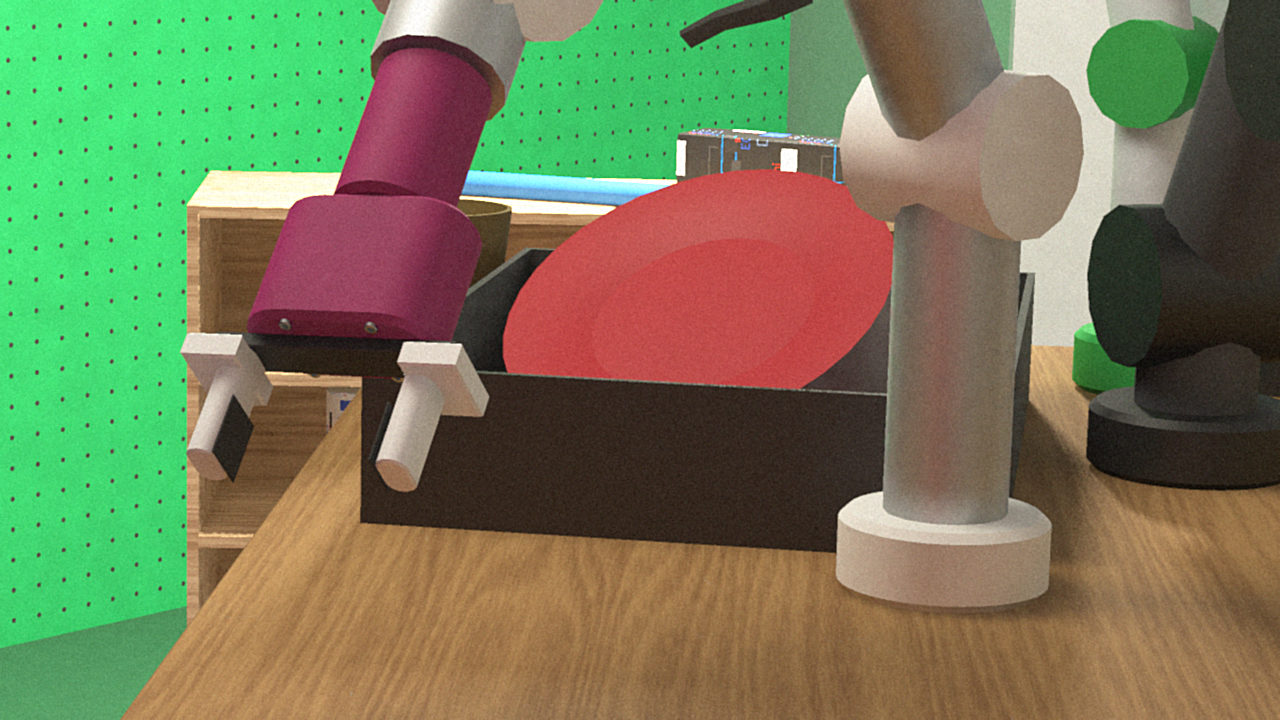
Camera-to-plate at pixel (708, 285) range? Roughly is fine. Tell me briefly.
Estimated at 1.6 m.

Hey, which is nearer the camera, point (1225, 132) or point (1188, 99)? Answer in a sentence.
It looks like point (1225, 132) is nearer.

I need to know which of point (266, 63) and point (1198, 539) is farther from the camera. Answer in a sentence.
It's point (266, 63).

Let me check the distance from point (1225, 132) to the plate at pixel (708, 285). Roughly is fine. Tell me briefly.
Roughly 0.3 m.

What depth would a depth sensor at the camera report for point (714, 101)? Roughly is fine. Answer in a sentence.
I'd say 5.6 m.

quick q: point (548, 531) farther from cam than point (611, 184)? Return a boolean.
false

What is the distance between point (1198, 539) and point (714, 101), measured point to point? Roughly is fine. Tell me briefly.
Best guess: 4.2 m.

